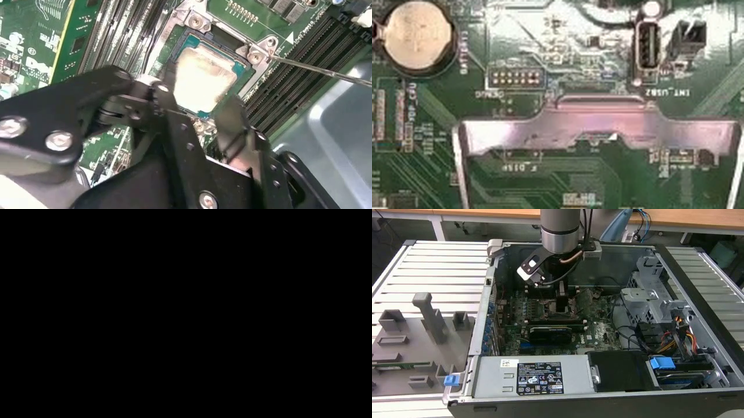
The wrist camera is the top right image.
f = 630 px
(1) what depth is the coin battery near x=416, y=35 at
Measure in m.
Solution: 0.176 metres.
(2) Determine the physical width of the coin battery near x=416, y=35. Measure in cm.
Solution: 2.4 centimetres.
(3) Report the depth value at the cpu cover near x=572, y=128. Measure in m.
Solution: 0.179 metres.
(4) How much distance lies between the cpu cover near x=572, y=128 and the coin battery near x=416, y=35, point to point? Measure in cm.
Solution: 5.1 centimetres.
